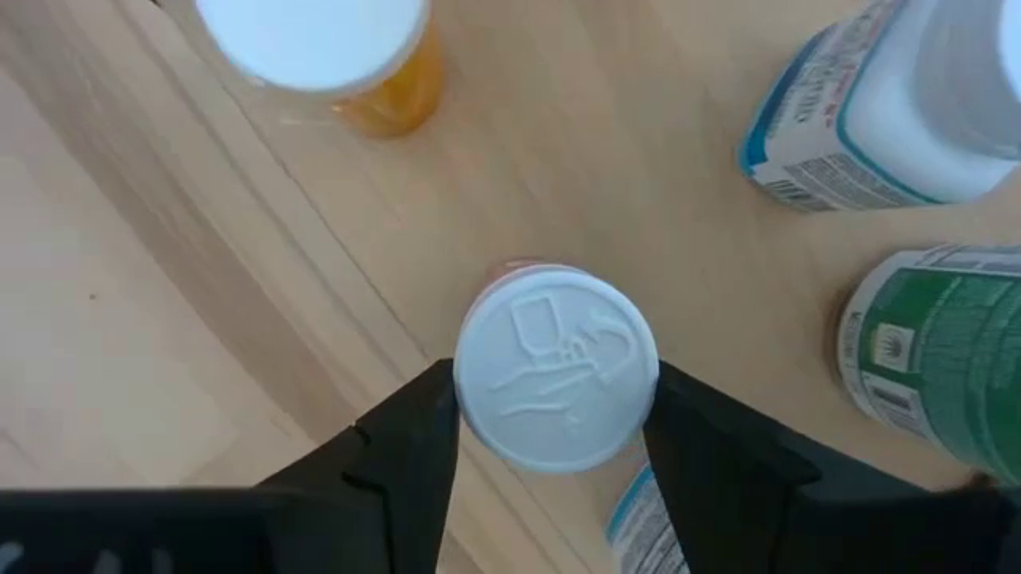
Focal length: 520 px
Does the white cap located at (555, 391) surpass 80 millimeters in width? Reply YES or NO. NO
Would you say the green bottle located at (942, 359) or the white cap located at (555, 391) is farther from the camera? It's the green bottle.
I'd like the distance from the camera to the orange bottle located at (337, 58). It's 10.0 centimeters away.
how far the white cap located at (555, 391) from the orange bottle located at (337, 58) It's about 7.7 centimeters.
